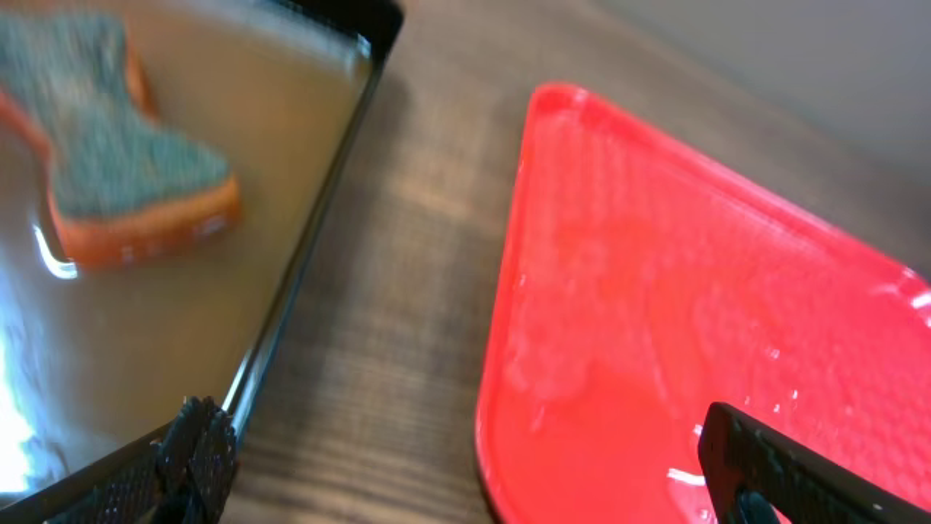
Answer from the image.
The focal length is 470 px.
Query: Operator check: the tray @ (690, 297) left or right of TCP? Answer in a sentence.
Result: The lateral correction needed for the tray @ (690, 297) is to the right.
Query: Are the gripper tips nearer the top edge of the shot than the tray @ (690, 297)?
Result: No.
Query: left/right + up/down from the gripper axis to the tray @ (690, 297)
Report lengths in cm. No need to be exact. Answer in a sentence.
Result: The gripper should go 14 cm to the right and 7 cm down.
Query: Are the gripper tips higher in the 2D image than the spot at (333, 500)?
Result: Yes.
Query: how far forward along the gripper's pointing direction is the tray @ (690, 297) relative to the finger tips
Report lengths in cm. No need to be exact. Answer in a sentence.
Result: Ignoring sideways offset, the tray @ (690, 297) is ahead of the fingertips along the gripper's axis by 18 cm.
